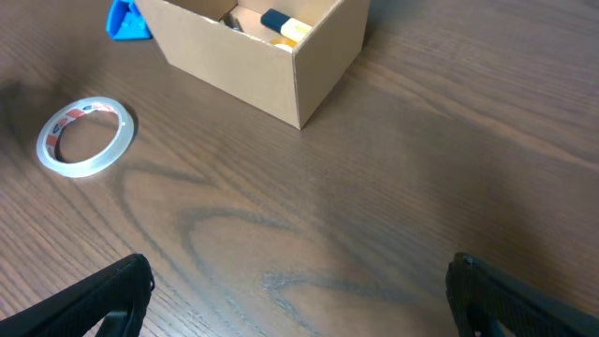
[request] Does dragging the tape roll rightward take it away from the middle of the image?
[reply] no
[request] Which way should the camera pan to push the tape roll out of the frame as quickly as possible: left or right?
[reply] right
